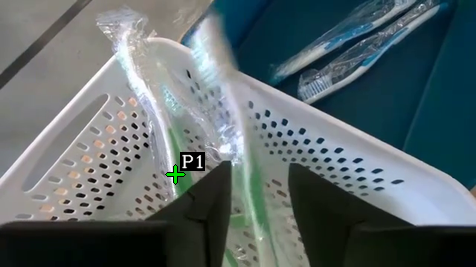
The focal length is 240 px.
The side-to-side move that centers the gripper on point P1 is 43mm to the left.
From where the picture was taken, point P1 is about 125mm away.
